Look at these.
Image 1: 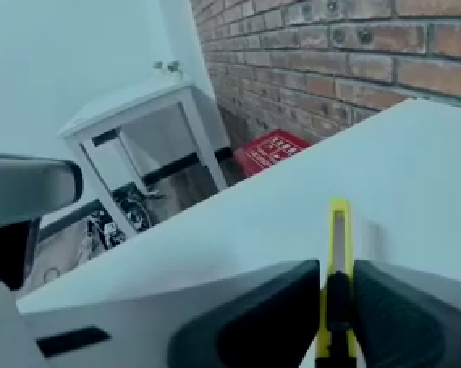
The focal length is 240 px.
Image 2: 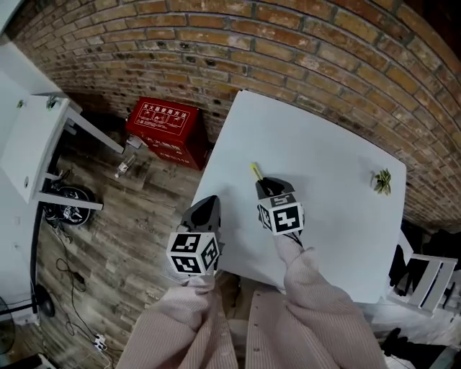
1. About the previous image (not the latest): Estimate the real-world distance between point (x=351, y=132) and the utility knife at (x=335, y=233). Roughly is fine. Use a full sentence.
From point (x=351, y=132) to the utility knife at (x=335, y=233) it is 195 millimeters.
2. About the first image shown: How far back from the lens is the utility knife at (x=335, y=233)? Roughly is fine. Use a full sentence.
The utility knife at (x=335, y=233) sits 130 millimeters from the camera.
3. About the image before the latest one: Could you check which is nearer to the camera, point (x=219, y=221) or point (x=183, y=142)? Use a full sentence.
Of point (x=219, y=221) and point (x=183, y=142), the one in front from the camera's view is point (x=219, y=221).
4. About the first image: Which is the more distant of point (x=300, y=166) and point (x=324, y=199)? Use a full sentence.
Of the two, point (x=300, y=166) and point (x=324, y=199), the farther is point (x=300, y=166).
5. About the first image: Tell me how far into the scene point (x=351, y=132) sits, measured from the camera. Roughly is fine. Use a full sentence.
The range from the camera to point (x=351, y=132) is 275 millimeters.
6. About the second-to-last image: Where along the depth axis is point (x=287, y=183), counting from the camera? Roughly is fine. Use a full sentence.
The z-distance from the camera to point (x=287, y=183) is 243 millimeters.
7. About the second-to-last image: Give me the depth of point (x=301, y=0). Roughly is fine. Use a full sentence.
Point (x=301, y=0) has a depth from the camera of 459 millimeters.
